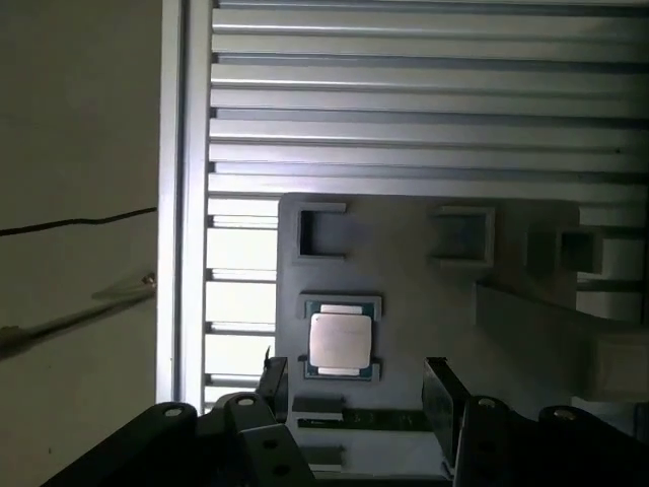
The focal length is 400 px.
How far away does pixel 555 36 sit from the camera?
0.286 meters

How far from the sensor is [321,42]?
11.40 inches

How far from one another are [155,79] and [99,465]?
123.1 centimetres

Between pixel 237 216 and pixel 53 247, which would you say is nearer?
pixel 237 216

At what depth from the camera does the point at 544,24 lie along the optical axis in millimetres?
286

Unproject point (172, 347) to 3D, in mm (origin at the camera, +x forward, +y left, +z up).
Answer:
(298, 114, -74)

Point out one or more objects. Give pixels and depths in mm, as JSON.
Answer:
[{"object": "cpu", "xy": [340, 340], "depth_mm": 275}]

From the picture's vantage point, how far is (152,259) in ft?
3.699

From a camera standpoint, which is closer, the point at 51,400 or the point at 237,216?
the point at 237,216

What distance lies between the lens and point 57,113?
111.6cm

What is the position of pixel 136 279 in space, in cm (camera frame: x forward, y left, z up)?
(113.0, 53.5, -8.8)

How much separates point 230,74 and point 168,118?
0.181ft

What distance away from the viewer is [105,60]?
1.111 metres

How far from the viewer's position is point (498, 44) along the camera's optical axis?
287 millimetres

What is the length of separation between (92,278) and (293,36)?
3.551 ft

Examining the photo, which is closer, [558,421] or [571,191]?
[558,421]

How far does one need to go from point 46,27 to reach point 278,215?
4.134 feet

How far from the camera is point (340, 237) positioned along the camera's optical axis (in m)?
0.288
